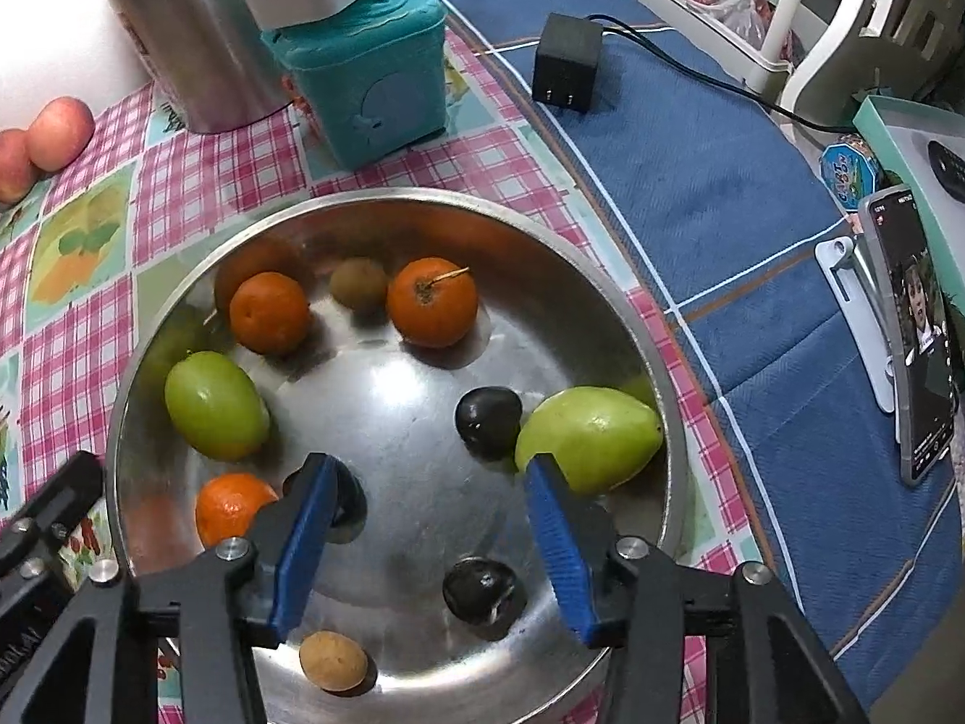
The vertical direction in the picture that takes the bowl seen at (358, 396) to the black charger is up.
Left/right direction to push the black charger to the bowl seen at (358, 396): left.
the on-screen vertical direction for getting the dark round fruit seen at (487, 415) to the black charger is up
